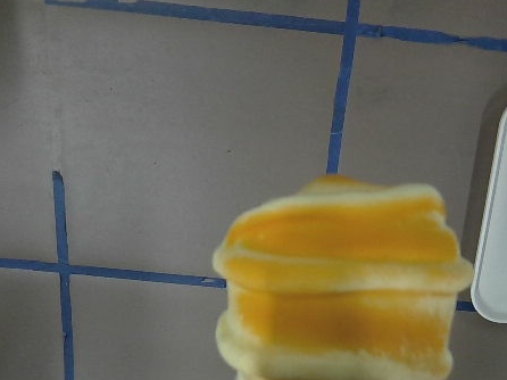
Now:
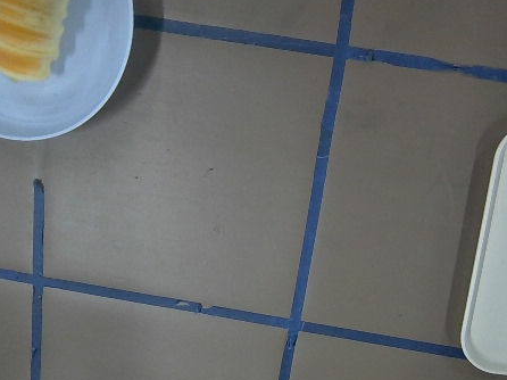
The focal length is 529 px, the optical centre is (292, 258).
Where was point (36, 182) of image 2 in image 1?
[55, 174]
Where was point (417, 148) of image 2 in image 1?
[426, 119]
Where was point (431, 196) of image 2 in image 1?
[440, 164]
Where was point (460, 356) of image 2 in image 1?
[471, 309]
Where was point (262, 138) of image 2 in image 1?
[277, 118]
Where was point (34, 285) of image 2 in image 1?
[61, 273]
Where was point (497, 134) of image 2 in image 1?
[501, 102]
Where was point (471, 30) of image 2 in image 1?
[475, 2]
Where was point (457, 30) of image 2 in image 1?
[462, 3]
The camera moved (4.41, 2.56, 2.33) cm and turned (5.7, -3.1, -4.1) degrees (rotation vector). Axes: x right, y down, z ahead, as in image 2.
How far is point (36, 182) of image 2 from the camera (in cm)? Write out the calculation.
Match in image 1: (55, 174)
Lens distortion: small
Corrected for the turn = (55, 174) rotated by (-5.7, 3.1, 4.1) degrees = (96, 213)
Disparity in x = 96 - 36 = 60 px
Pixels from centre = 96 - 292 = -196 px
Depth = (focal length * move right - pixels from centre * move ahead) / disparity = (529 * 4.41 - (-196) * 2.33) / 60 = (2332.89 - (-456.68)) / 60 = 2789.57 / 60 = 46.5 cm
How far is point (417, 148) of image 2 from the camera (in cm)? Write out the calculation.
Match in image 1: (426, 119)
Lens distortion: small
Corrected for the turn = (426, 119) rotated by (-5.7, 3.1, 4.1) degrees = (462, 183)
Disparity in x = 462 - 417 = 45 px
Pixels from centre = 462 - 292 = 170 px
Depth = (focal length * move right - pixels from centre * move ahead) / disparity = (529 * 4.41 - 170 * 2.33) / 45 = (2332.89 - 396.1) / 45 = 1936.79 / 45 = 43.0 cm
